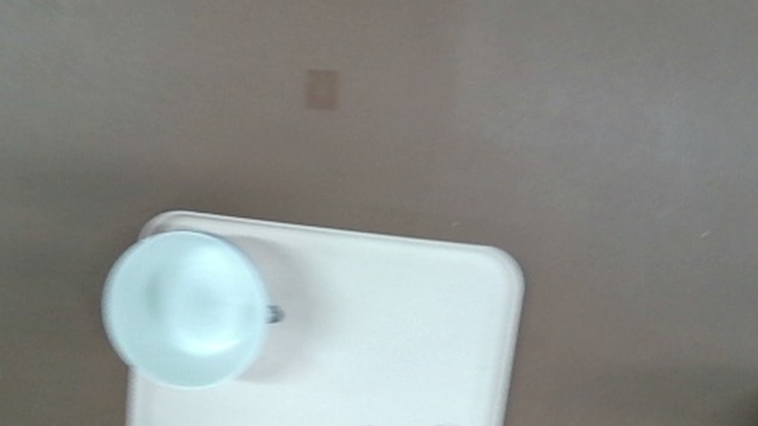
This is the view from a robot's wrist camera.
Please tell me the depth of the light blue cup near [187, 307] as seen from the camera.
0.507 meters
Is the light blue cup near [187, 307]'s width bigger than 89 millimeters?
Yes
